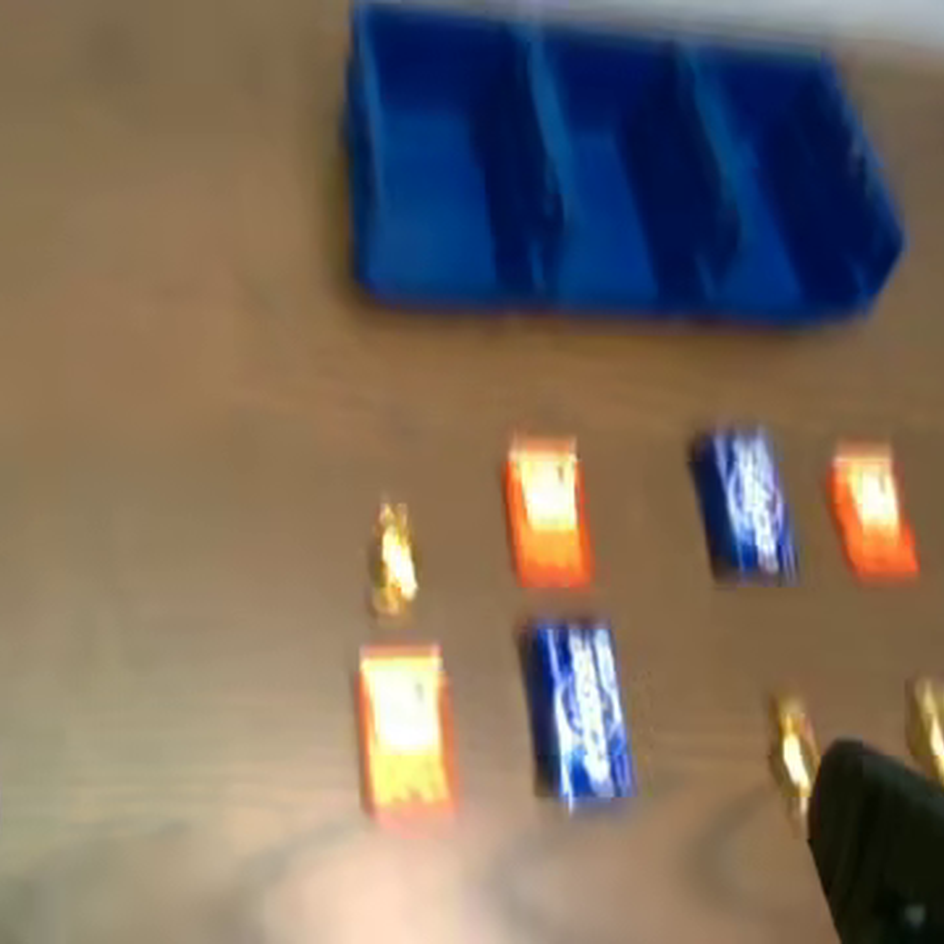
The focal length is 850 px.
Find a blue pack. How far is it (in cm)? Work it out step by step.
Location: (586, 761)
Opposite edges: (563, 621), (590, 800)
Size in the image = sqrt((590 - 563)^2 + (800 - 621)^2) = 181 px
Physical size: about 7.9 cm
Distance = focal length * physical size / size in the image = 850 * 7.9 / 181 = 37.1 cm
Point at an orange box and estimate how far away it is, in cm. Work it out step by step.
Location: (544, 473)
Opposite edges: (538, 439), (554, 585)
Size in the image = sqrt((554 - 538)^2 + (585 - 439)^2) = 147 px
Physical size: about 7.9 cm
Distance = focal length * physical size / size in the image = 850 * 7.9 / 147 = 45.7 cm
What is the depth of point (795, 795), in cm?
40.5
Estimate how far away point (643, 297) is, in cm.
47.3
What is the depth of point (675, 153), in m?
0.488
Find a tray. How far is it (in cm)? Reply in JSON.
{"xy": [601, 171], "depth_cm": 54.3}
